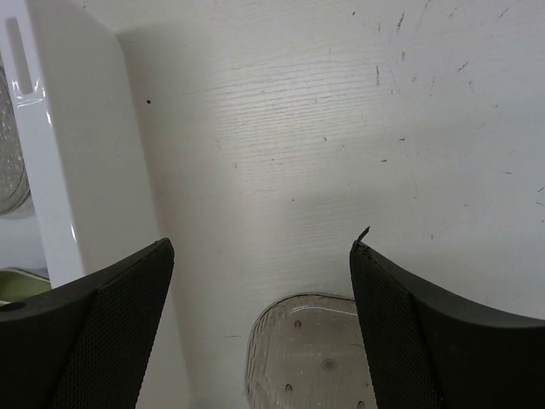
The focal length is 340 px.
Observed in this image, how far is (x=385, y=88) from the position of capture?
0.905 ft

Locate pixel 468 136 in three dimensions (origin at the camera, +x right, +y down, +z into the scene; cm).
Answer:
(15.5, -5.4, 26.6)

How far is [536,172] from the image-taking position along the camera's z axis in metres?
0.258

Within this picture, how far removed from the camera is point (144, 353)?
0.118 m

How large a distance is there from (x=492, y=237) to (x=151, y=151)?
30.3cm

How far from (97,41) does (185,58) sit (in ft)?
0.246

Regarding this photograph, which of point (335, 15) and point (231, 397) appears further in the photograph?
point (231, 397)

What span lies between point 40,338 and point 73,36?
0.699 feet

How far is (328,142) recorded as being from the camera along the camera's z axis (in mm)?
288

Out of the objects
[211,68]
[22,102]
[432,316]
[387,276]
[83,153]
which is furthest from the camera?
[211,68]

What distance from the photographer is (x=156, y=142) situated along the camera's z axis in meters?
0.318

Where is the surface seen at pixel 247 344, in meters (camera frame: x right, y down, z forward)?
(-0.024, 0.130, 0.316)

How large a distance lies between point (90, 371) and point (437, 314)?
83mm

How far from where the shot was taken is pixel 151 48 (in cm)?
31.2

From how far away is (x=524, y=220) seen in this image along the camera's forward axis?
26.2 centimetres

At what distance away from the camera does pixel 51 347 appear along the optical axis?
0.225 feet

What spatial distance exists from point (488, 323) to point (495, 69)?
10.61 inches

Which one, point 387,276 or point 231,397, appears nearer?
point 387,276

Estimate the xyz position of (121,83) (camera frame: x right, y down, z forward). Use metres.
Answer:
(-0.129, -0.103, 0.290)

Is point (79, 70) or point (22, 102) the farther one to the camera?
point (79, 70)

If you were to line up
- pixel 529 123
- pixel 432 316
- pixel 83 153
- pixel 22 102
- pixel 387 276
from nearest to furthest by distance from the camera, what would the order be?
pixel 432 316 → pixel 387 276 → pixel 22 102 → pixel 83 153 → pixel 529 123

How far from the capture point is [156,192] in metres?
0.321

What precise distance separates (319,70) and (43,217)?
8.89 inches
